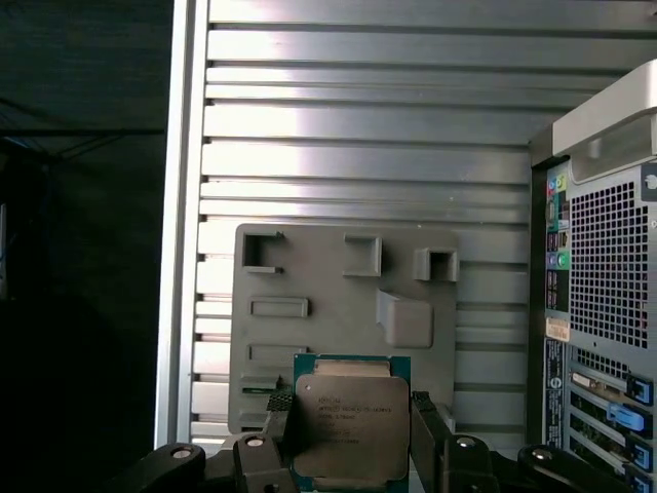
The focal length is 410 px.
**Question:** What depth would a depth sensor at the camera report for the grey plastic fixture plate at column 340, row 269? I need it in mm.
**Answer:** About 399 mm

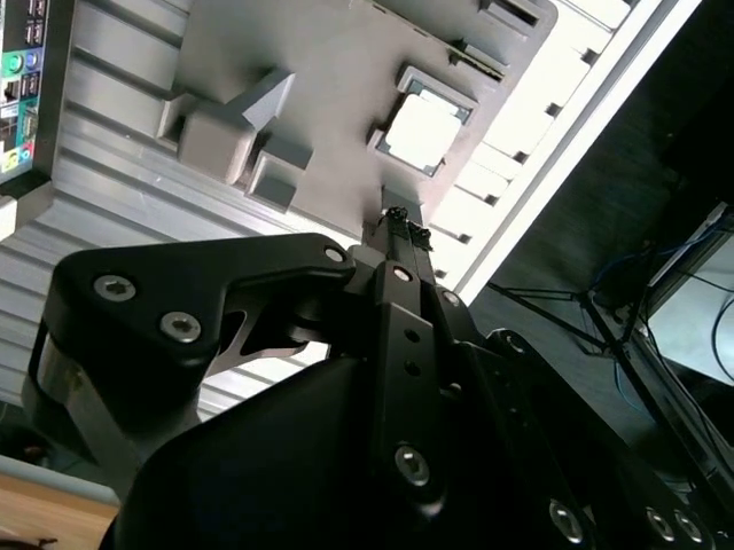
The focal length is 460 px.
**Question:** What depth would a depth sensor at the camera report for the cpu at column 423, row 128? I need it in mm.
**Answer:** About 317 mm

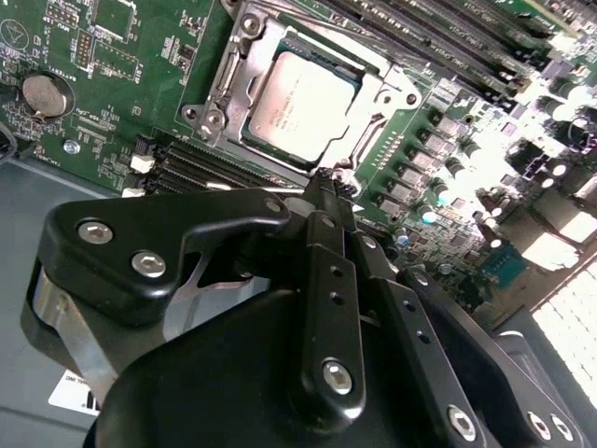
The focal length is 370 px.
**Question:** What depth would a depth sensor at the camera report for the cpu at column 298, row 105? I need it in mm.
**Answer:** About 175 mm

